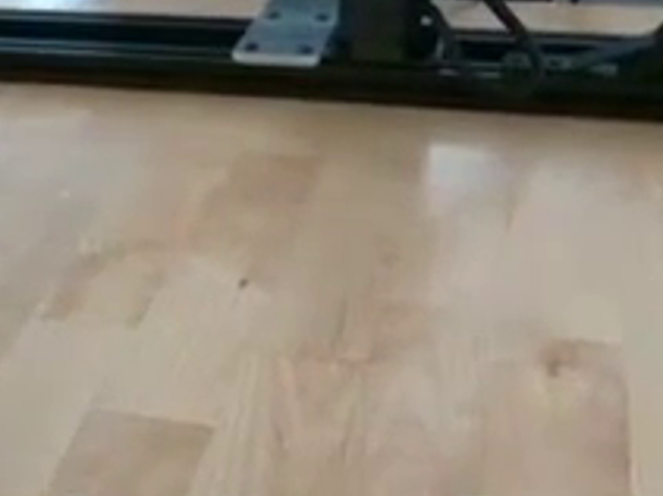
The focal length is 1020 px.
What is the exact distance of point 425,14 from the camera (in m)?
0.606

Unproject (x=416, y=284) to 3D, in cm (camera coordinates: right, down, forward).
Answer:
(3.4, 1.6, 44.3)

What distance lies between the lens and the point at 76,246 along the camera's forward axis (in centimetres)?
46.4

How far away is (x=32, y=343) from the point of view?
40.0 cm

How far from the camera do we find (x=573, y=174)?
1.740 ft

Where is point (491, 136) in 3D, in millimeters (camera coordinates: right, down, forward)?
(82, -57, 569)

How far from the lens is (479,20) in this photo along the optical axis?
2.212ft

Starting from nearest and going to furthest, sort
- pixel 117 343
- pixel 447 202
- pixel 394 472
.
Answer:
pixel 394 472
pixel 117 343
pixel 447 202

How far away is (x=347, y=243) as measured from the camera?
1.542 ft

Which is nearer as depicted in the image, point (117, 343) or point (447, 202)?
point (117, 343)

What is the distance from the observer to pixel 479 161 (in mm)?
543

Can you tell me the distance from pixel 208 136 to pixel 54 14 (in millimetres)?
183

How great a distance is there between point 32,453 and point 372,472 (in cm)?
11.9

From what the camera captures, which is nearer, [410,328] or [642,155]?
[410,328]

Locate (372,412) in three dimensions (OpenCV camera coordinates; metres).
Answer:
(0.014, 0.060, 0.370)

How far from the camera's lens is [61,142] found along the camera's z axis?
22.01 inches

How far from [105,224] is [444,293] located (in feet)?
0.534

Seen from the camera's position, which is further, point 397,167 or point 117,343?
point 397,167

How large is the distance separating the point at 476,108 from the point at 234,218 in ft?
0.576

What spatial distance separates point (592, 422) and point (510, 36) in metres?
0.318

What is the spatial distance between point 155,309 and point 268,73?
0.722 ft

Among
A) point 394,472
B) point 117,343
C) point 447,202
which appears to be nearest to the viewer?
point 394,472

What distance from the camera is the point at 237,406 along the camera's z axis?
1.216 ft
